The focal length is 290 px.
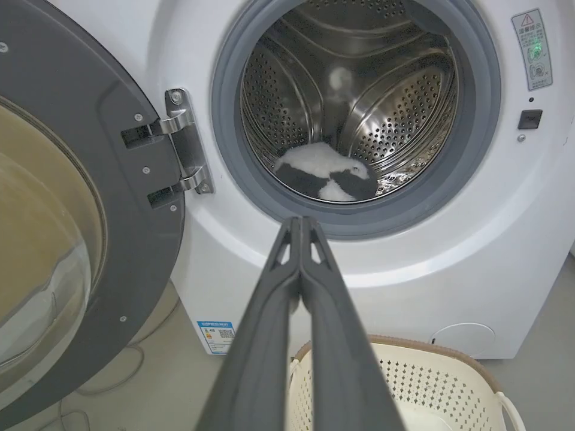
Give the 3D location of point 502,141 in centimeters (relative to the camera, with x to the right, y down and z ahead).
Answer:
(25.6, -8.8, 32.7)

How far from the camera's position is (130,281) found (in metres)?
0.366

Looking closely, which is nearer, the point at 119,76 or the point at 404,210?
the point at 119,76

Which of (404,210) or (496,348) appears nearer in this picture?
(404,210)

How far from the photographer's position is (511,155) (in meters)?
0.333

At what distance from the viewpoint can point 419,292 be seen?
44.6 centimetres

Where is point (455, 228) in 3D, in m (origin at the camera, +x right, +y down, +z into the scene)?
(0.236, 0.020, 0.398)

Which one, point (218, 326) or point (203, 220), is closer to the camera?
point (203, 220)

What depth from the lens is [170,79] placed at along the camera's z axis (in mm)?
346

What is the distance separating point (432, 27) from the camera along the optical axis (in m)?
0.296

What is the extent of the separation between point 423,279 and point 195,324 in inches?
16.55

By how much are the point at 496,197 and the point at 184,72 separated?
420 mm

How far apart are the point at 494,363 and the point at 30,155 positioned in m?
0.762

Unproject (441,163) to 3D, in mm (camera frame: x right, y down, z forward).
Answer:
(211, -71, 389)

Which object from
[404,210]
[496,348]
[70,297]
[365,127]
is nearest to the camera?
[70,297]

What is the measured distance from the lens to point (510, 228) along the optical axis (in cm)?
36.3

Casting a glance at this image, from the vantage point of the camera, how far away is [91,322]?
353 mm

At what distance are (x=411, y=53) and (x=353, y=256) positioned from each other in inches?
18.79

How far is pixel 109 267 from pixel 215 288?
0.193m

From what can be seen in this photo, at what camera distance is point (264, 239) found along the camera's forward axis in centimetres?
45.9

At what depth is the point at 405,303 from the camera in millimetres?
462

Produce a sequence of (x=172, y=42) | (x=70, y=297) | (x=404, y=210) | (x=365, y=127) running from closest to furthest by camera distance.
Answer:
(x=70, y=297)
(x=172, y=42)
(x=404, y=210)
(x=365, y=127)

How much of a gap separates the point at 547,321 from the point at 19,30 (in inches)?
37.19
